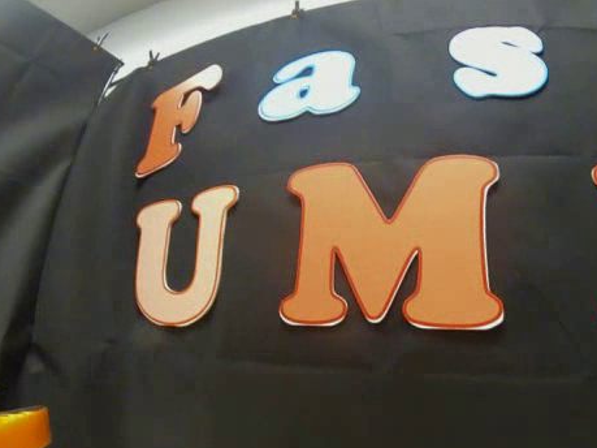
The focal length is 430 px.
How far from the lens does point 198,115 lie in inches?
39.62

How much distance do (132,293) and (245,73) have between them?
0.649 metres

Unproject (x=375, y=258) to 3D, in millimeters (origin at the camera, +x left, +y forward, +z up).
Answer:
(-122, 654, -61)

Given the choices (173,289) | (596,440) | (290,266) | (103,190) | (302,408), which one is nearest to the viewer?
(596,440)

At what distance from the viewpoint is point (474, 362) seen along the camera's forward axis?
533 mm

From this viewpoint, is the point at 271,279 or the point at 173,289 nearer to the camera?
the point at 271,279

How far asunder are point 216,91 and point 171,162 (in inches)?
9.06

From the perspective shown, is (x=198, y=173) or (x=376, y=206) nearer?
(x=376, y=206)

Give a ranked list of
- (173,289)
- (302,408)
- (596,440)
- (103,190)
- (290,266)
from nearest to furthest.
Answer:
(596,440)
(302,408)
(290,266)
(173,289)
(103,190)

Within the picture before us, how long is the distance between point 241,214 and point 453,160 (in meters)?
0.410

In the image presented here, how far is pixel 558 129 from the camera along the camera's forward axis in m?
0.594

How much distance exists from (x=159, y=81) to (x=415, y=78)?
79.1 centimetres

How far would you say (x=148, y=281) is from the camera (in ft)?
2.908

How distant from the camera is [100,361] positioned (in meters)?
0.863

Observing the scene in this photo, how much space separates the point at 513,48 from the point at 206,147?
0.698m

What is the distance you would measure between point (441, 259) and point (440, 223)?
0.218 feet

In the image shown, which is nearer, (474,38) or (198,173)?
(474,38)

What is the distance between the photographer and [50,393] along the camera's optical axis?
82.9cm

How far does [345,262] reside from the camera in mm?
677

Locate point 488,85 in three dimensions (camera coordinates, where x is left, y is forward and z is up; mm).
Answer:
(-331, 684, 312)

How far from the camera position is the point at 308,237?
28.51 inches

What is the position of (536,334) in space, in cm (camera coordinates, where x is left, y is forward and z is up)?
(-33.9, 50.5, -16.7)

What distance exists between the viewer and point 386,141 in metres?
0.724
